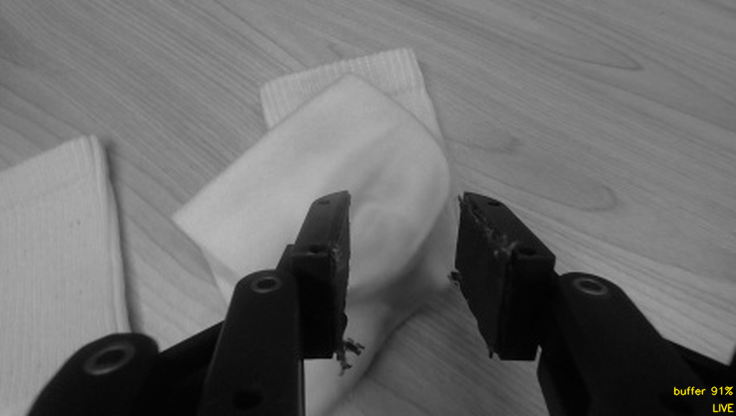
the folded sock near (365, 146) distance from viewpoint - 114 millimeters
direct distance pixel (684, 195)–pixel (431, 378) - 116 millimeters
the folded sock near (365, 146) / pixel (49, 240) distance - 138 millimeters
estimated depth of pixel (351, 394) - 126 millimeters
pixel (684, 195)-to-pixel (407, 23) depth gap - 40 millimeters
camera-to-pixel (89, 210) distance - 155 millimeters
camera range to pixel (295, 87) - 163 millimeters
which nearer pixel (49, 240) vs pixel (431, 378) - Pixel (431, 378)
